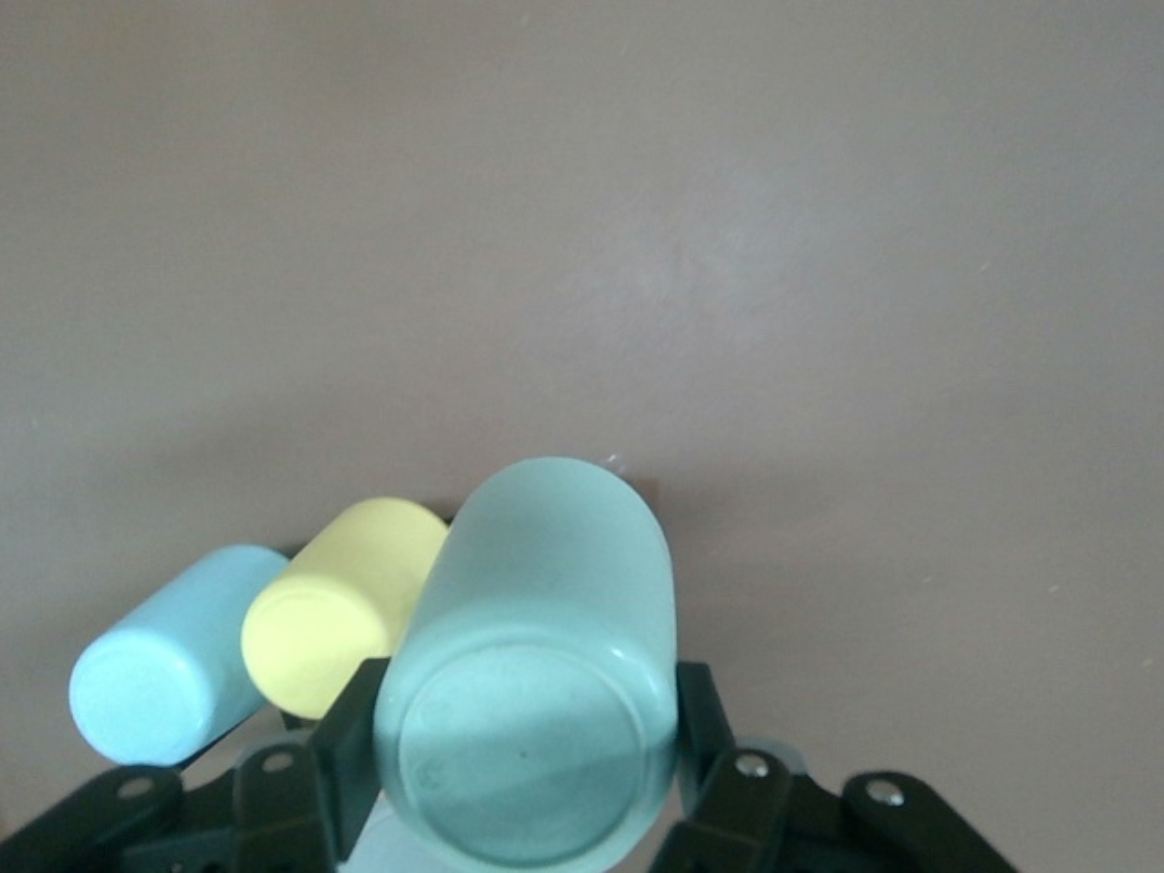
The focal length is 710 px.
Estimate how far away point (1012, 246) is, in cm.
37.7
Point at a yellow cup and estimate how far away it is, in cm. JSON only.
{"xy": [337, 610], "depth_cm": 25.3}
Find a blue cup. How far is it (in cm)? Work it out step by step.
Position in the image: (159, 686)
Edge pixels: (149, 599), (239, 721)
Span in pixels = sqrt((239 - 149)^2 + (721 - 599)^2) = 152 px
True span: about 6.2 cm
Distance from the camera = focal length * true span / span in pixels = 710 * 6.2 / 152 = 29.0 cm
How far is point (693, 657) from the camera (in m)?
0.409
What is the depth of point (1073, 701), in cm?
39.5
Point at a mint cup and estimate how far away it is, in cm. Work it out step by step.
Position in the image: (528, 701)
Edge pixels: (390, 665), (673, 665)
Span in pixels = 673 - 390 = 283 px
True span: about 5.3 cm
Distance from the camera = focal length * true span / span in pixels = 710 * 5.3 / 283 = 13.3 cm
